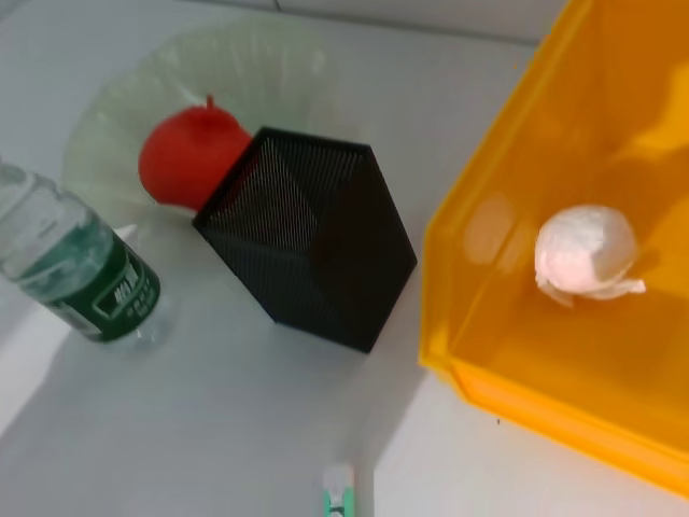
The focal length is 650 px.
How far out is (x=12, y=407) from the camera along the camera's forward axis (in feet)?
1.439

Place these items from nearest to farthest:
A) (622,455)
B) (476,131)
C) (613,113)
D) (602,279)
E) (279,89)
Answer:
(622,455) → (602,279) → (613,113) → (476,131) → (279,89)

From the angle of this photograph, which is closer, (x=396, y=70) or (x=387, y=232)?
(x=387, y=232)

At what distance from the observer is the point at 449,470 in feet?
1.083

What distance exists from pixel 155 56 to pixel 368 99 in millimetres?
184

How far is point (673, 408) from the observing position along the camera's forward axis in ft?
1.029

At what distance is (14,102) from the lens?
26.85 inches

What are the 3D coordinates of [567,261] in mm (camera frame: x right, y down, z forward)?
(108, 1, 327)

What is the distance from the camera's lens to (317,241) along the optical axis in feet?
0.989

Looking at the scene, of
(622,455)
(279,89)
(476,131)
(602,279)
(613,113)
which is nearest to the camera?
(622,455)

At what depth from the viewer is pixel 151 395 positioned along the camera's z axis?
16.15 inches

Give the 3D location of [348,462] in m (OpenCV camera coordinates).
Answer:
(-0.002, 0.108, 0.347)

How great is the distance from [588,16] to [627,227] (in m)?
0.107

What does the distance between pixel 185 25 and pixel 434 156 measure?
35.3cm

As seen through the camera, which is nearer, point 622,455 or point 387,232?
point 622,455

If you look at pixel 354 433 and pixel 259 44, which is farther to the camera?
pixel 259 44

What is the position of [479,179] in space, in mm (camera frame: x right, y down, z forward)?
(55, -35, 282)

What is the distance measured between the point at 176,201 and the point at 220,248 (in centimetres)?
12.1

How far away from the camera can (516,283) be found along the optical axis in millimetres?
350

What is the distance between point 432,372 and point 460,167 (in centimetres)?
15.3

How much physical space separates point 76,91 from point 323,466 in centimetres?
49.1

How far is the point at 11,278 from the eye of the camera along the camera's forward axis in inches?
14.08

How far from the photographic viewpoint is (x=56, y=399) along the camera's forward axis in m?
0.432
